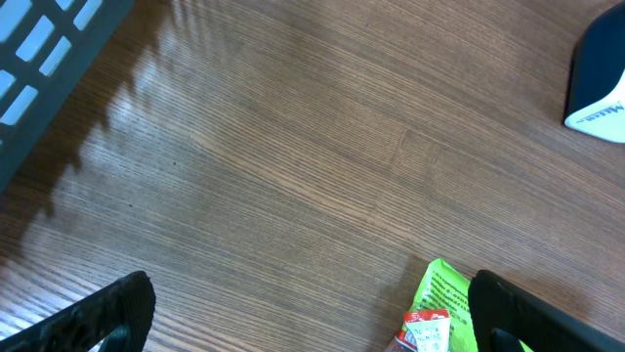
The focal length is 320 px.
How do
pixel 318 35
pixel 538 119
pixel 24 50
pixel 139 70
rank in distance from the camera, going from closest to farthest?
pixel 24 50
pixel 139 70
pixel 318 35
pixel 538 119

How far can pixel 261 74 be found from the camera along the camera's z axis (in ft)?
0.890

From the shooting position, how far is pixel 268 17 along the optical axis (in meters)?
0.279

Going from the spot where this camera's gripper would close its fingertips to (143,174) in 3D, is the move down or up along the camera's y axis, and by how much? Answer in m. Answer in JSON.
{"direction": "up", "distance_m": 0.036}

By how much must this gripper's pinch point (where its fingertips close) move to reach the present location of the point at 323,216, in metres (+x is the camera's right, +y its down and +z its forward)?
(0.009, -0.001, 0.171)

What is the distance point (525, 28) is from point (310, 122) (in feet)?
0.844

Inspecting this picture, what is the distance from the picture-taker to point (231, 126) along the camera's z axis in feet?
0.857

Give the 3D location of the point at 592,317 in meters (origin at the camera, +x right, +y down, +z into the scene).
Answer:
(0.268, 0.135, 0.302)

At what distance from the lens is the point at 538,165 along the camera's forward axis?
312mm

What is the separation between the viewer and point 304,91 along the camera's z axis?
10.89 inches

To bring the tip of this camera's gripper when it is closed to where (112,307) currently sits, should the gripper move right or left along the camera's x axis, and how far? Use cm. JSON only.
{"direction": "left", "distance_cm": 4.9}

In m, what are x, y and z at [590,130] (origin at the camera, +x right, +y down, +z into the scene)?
(0.279, -0.047, 0.317)

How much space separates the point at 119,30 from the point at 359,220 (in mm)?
251

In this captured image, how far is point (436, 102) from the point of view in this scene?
0.982 feet

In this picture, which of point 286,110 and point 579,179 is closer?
point 286,110

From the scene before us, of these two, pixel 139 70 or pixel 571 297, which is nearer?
pixel 139 70

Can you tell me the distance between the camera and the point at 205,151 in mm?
255

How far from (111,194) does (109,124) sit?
2.13 inches

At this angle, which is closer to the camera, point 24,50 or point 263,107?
point 24,50

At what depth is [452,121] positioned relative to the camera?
30.0 centimetres

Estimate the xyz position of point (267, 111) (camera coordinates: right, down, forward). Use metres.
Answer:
(-0.040, -0.055, 0.268)

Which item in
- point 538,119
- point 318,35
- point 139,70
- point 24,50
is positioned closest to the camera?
point 24,50

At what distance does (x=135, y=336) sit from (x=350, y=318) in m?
0.203

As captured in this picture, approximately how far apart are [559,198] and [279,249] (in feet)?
0.916

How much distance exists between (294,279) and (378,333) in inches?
3.34

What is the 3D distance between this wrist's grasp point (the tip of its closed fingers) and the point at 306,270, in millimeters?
168

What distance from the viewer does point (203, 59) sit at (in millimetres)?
264
